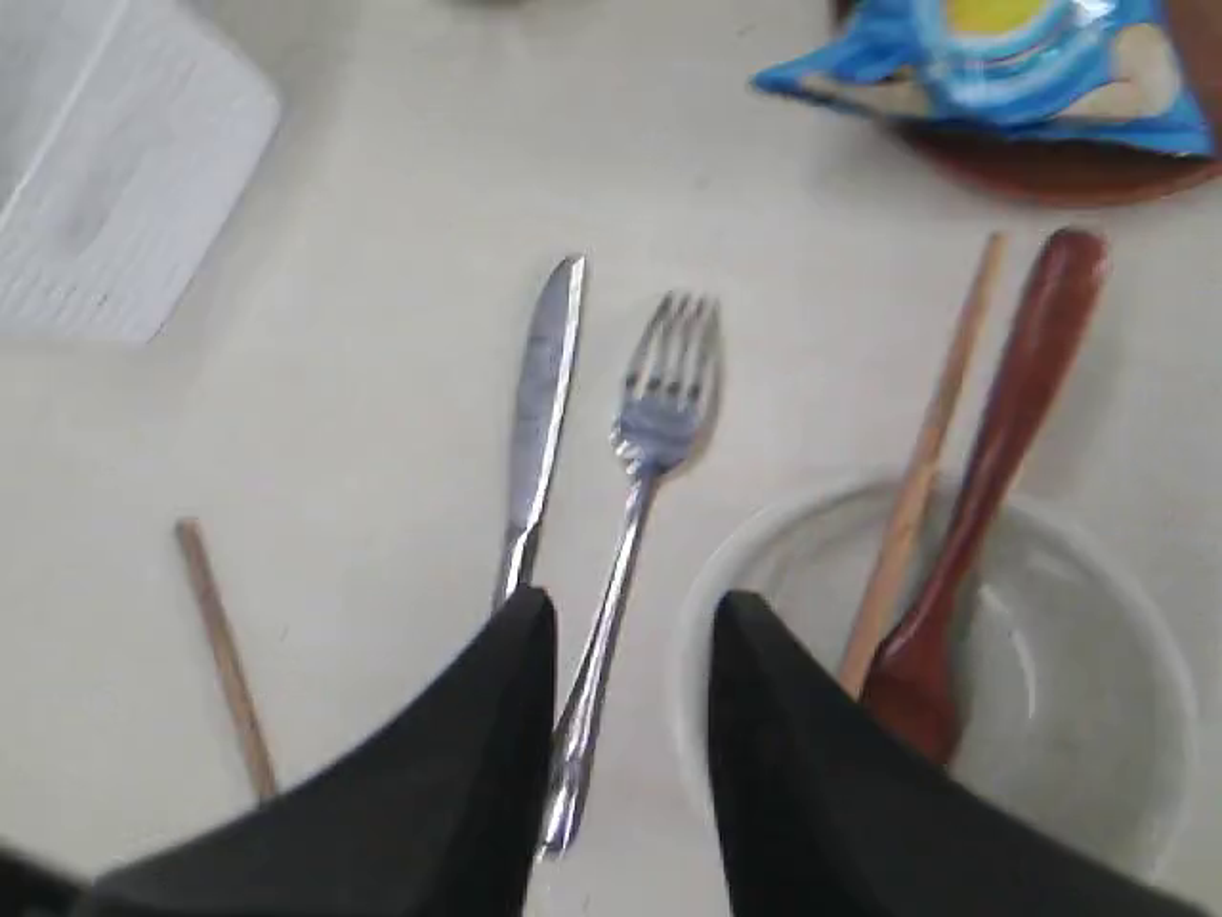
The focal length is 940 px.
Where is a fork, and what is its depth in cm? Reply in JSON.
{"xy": [673, 377], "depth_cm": 31.4}
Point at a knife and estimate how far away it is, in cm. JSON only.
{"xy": [548, 358], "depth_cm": 32.7}
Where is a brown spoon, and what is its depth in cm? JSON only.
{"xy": [909, 692], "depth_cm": 26.3}
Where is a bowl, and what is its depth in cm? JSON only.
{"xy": [1072, 677], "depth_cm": 26.5}
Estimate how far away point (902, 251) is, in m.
0.304
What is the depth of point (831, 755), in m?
0.078
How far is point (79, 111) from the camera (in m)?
0.288
